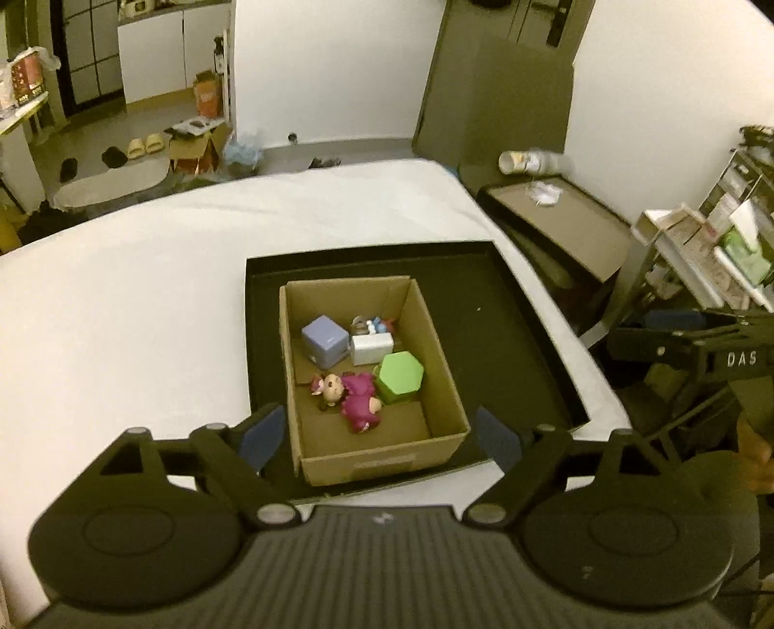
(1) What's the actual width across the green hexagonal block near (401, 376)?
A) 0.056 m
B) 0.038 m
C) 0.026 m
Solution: A)
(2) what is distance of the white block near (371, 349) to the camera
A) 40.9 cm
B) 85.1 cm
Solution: A)
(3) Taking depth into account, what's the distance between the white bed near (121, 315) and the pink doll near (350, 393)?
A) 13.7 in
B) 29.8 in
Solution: A)
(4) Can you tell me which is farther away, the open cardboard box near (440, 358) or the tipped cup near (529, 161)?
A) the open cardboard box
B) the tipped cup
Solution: B)
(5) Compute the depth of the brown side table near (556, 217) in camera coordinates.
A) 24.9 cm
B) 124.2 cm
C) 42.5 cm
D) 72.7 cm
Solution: D)
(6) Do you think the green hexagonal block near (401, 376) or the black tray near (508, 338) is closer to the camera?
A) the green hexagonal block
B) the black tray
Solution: A)
